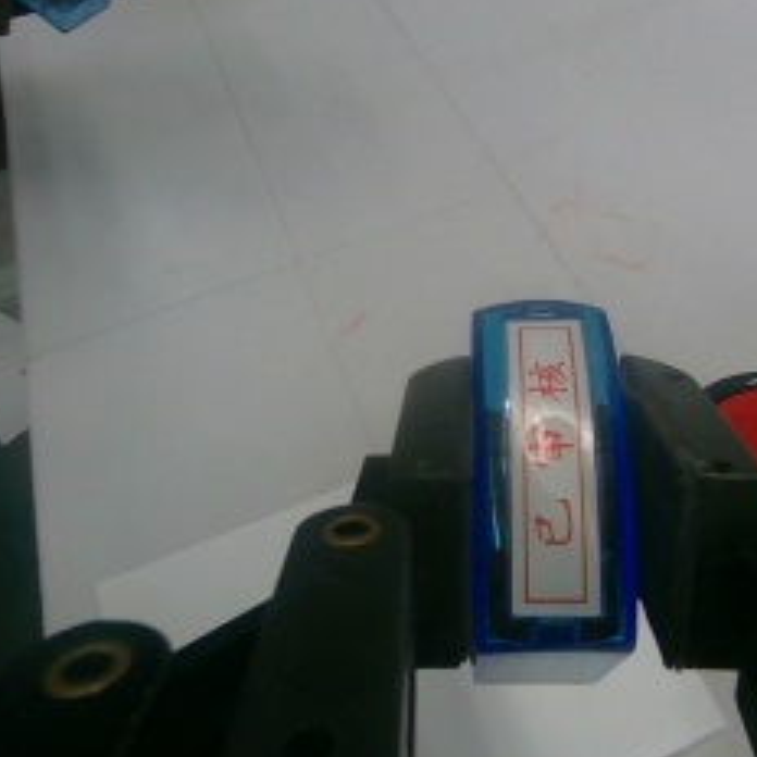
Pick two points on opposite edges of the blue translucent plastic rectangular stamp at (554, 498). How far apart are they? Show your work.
True size ≈ 4.6 cm
Opposite edges: (554, 301), (554, 680)
Apparent size = 680 − 301 = 379 px
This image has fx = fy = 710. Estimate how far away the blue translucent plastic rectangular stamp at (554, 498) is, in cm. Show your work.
Distance = focal length × true size / apparent size = 710 × 4.6 / 379 = 8.6 cm
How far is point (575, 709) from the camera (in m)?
0.184
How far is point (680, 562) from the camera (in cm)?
7.5
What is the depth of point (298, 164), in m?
0.312
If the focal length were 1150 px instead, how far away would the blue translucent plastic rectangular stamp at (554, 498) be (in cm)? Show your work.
Distance = focal length × true size / apparent size = 1150 × 4.6 / 379 = 14.0 cm
